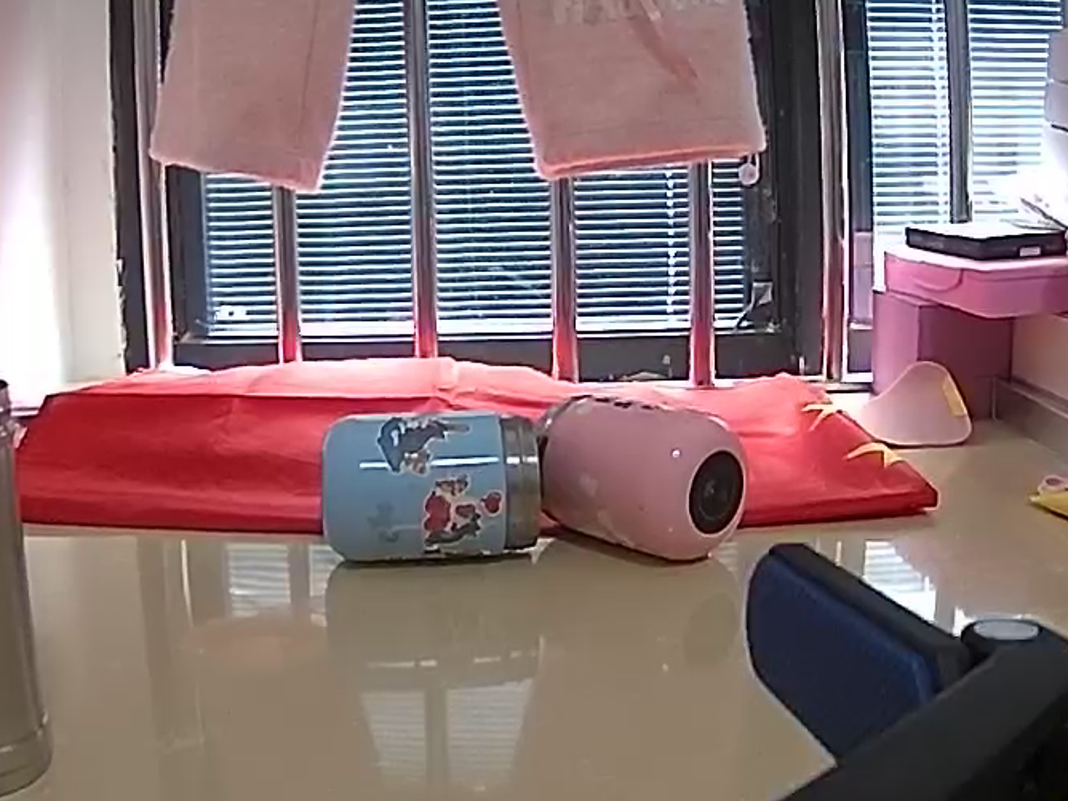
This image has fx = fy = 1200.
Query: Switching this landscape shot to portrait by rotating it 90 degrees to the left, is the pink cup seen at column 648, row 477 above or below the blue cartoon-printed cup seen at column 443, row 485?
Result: above
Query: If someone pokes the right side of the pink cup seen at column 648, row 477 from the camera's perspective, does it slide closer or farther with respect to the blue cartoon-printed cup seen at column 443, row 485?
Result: closer
